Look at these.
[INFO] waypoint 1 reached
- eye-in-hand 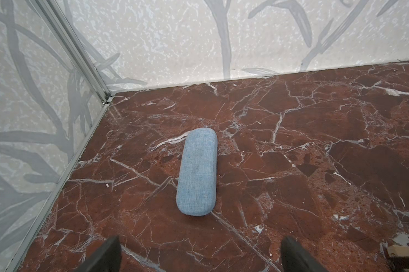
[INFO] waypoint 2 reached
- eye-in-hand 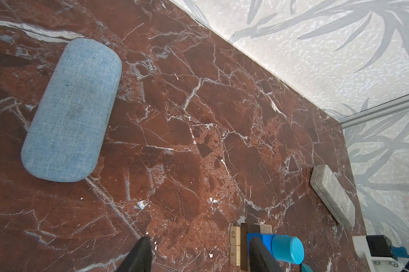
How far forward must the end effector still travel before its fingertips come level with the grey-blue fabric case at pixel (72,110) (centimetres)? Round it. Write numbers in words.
Twelve centimetres

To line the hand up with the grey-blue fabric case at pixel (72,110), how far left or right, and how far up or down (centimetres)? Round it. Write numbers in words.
Left by thirteen centimetres, up by three centimetres

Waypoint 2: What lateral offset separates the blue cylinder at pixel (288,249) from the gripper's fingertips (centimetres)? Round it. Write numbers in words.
Right by eleven centimetres

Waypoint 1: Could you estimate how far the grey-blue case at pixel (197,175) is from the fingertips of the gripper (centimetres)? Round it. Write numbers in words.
Twenty centimetres

